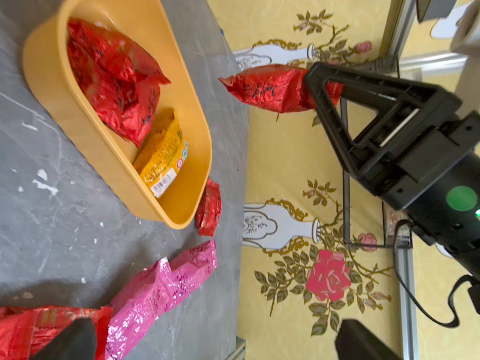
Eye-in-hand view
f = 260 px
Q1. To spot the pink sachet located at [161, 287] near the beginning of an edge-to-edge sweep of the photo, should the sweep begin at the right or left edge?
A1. left

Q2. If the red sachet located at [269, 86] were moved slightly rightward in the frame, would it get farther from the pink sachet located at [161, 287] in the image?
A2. yes

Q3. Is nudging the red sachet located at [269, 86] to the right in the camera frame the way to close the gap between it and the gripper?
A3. no

